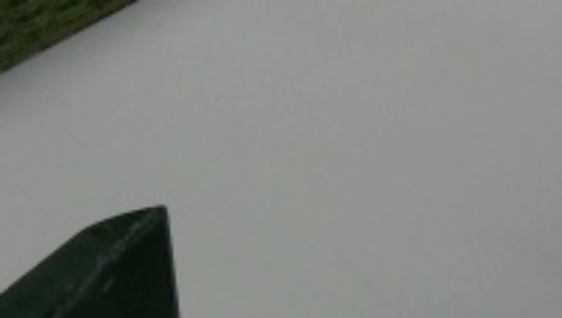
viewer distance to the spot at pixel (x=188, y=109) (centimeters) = 35.1
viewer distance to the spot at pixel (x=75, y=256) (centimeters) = 8.3
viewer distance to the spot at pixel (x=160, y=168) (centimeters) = 31.5
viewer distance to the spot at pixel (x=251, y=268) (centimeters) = 24.6
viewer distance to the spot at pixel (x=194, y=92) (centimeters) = 36.5
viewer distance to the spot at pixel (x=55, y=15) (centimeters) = 45.3
